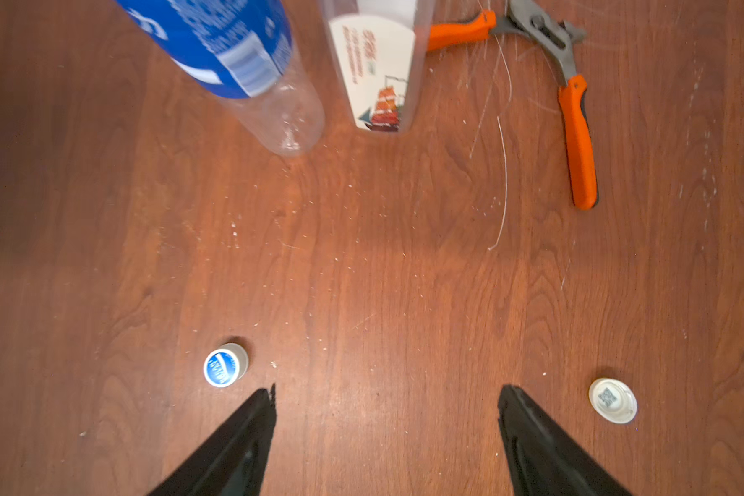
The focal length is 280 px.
[request] If a sonar at the camera pinged, whose echo would come back last, the squarish bottle located at column 225, row 38 or the white cap located at column 614, row 402?
[reply] the white cap
[request] If you crop this photo a little at a time from the top edge, which of the white cap located at column 614, row 402 or the squarish bottle located at column 225, row 38 gets cut off first?
[reply] the squarish bottle
[request] If a tool sits on the right side of the squarish bottle located at column 225, row 38 in the camera's view and pushes it sideways, will the squarish bottle located at column 225, row 38 move away from the gripper?
[reply] yes
[request] A rope from the camera is just long enough to reach the squarish bottle located at column 225, row 38. Would it reach the white cap located at column 614, row 402 too?
[reply] no
[request] In a pixel editor, which arrow, right or left, would you hold to drag a marker placed on the squarish bottle located at column 225, row 38 over to the white cap located at column 614, row 402?
[reply] right
[request] To slide the white cap located at column 614, row 402 toward the centre of the photo, which side of it should I push, left or right?
[reply] right
